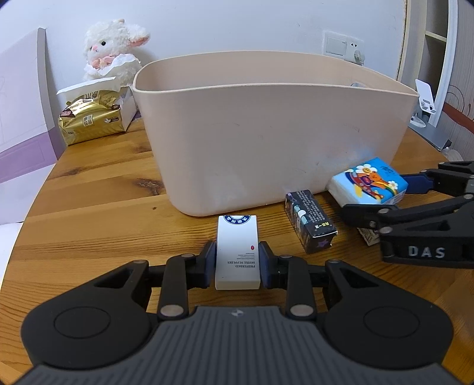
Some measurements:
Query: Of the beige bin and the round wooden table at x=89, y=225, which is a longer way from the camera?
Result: The round wooden table
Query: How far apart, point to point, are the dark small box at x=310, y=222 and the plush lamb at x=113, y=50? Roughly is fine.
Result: Roughly 19 inches
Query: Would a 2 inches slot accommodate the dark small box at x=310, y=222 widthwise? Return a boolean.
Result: True
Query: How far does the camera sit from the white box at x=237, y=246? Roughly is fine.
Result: Roughly 6 inches
